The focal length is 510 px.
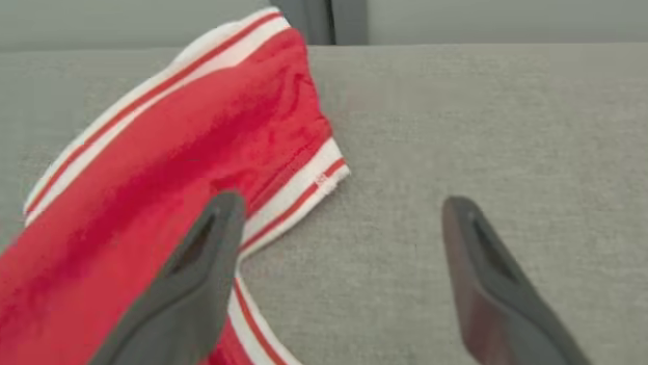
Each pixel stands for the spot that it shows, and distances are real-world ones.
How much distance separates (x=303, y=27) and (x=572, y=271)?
462mm

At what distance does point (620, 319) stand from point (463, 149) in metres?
0.096

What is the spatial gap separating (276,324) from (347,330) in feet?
0.088

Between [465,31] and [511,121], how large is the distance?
1.214ft

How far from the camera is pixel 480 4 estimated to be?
54.8 centimetres

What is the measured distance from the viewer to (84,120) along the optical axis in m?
0.280

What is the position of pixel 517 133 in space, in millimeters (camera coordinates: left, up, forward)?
(-92, 24, 238)

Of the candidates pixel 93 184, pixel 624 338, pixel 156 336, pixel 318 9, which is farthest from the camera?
pixel 318 9

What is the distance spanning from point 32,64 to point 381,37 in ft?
1.280

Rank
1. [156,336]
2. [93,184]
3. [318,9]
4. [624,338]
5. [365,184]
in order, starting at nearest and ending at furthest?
[156,336]
[624,338]
[93,184]
[365,184]
[318,9]

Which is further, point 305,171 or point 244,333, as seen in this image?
point 305,171

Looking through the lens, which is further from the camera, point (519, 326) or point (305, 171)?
point (305, 171)

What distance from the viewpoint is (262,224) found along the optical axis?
0.211 m

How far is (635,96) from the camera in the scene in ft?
0.811

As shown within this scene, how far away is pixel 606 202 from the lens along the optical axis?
20.8cm

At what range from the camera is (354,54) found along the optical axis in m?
0.292

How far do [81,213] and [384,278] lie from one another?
11.7 centimetres

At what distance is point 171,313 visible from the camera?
0.255ft

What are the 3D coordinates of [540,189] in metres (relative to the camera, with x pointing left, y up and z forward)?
(-0.094, -0.003, 0.216)

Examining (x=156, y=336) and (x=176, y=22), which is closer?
(x=156, y=336)

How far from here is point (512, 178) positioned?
22.1 centimetres

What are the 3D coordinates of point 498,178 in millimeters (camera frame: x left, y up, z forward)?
(-77, 2, 221)

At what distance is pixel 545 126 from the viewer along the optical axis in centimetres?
23.9
